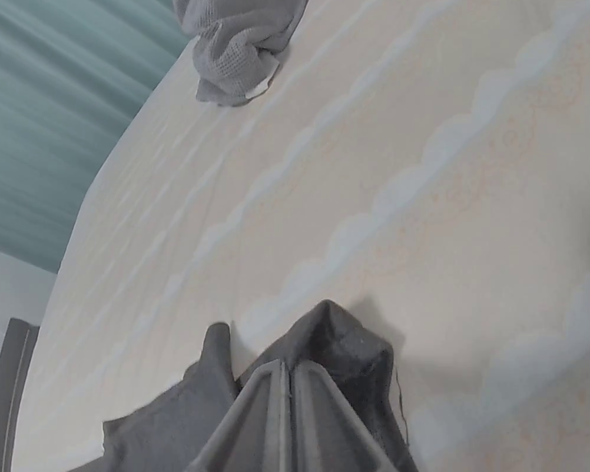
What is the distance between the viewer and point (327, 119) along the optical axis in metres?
0.171

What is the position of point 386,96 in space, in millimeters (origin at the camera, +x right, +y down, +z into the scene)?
(48, -71, 145)

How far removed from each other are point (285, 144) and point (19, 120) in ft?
6.438

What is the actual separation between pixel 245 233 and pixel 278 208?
27 mm

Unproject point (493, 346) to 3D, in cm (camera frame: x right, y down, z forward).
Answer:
(5.7, 3.2, 7.7)

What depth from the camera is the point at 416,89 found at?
13.2 centimetres

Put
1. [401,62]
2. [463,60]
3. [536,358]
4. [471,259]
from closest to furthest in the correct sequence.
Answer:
[536,358]
[471,259]
[463,60]
[401,62]

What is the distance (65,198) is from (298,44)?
6.918ft

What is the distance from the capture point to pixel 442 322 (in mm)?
90

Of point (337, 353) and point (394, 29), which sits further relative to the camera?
point (394, 29)

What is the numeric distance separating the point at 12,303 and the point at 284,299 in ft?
8.810

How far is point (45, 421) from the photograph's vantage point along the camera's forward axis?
1.257ft

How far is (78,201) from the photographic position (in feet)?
5.711

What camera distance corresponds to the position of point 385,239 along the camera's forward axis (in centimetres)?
11.6

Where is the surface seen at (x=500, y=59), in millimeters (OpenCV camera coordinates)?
(90, -73, 103)

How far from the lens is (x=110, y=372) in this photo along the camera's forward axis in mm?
245

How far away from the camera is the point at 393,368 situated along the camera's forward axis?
0.304 feet

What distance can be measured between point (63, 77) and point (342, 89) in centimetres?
173.4

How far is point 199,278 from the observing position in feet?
0.650

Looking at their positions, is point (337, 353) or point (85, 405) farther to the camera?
point (85, 405)

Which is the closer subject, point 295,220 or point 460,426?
point 460,426

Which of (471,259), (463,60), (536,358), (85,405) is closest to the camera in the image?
(536,358)

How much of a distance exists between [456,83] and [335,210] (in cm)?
8.1
